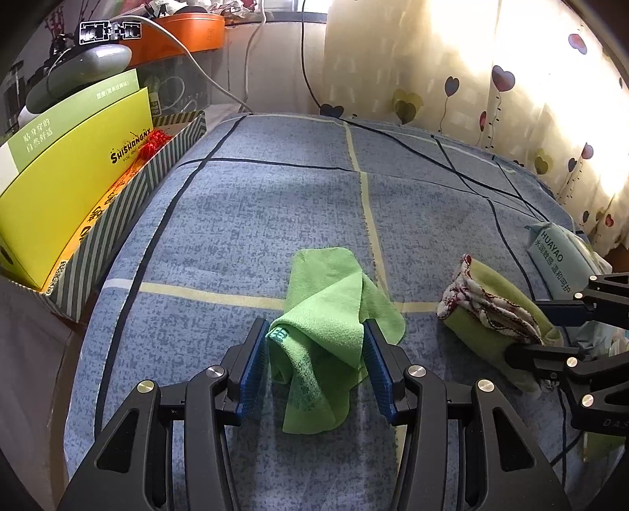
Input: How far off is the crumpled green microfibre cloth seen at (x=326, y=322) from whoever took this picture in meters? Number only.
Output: 0.099
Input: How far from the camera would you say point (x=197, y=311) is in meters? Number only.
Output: 0.125
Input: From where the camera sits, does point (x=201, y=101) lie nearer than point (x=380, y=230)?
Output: No.
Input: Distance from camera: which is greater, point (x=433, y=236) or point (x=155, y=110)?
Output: point (x=155, y=110)
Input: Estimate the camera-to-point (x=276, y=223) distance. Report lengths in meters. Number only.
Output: 0.176
